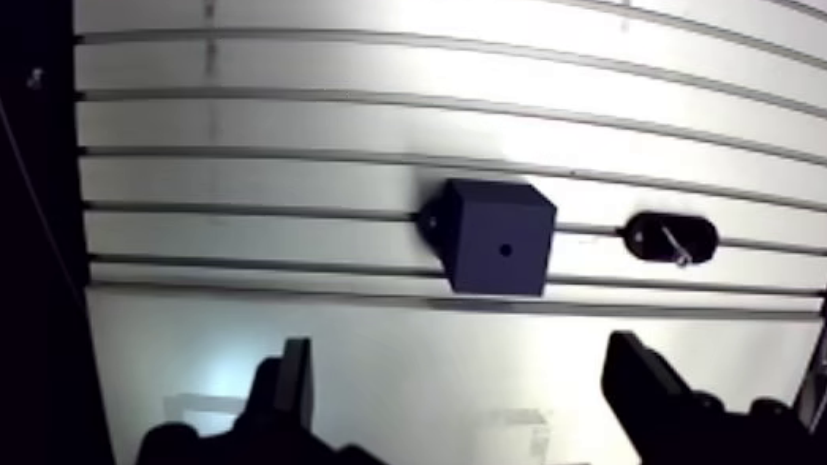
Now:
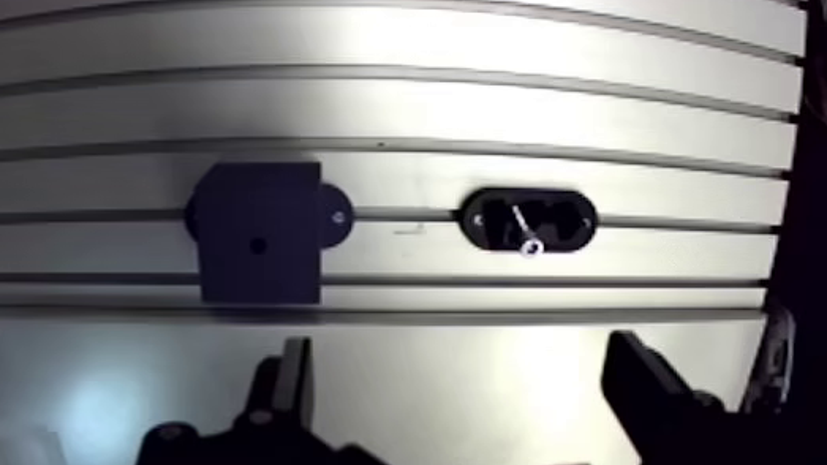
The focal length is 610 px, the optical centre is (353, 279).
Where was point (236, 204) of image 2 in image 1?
[492, 216]
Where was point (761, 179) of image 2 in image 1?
out of view
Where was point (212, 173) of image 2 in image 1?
[451, 186]
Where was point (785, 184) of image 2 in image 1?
out of view
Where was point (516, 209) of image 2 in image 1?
[666, 230]
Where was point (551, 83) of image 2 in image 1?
[694, 134]
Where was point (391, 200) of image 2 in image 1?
[577, 217]
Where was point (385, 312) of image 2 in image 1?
[559, 304]
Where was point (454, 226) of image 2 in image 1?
[619, 240]
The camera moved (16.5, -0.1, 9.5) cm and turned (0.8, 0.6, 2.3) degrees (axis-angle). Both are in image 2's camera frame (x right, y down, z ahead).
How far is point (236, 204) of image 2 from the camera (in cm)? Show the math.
Match in image 1: (492, 216)
Lens distortion: small
Without the rotation = (492, 216) rotated by (-0.8, -0.6, -2.3) degrees = (483, 219)
Disparity in x = 483 - 236 = 247 px
Pixels from centre = 483 - 353 = 130 px
Depth = (focal length * move right - pixels from centre * move ahead) / disparity = (610 * 16.5 - 130 * 9.5) / 247 = (10065 - 1235) / 247 = 8830 / 247 = 35.7 cm
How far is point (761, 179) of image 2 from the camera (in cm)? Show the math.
Match in image 1: out of view, so can't triangulate
Depth by eye ≈ 42.1 cm
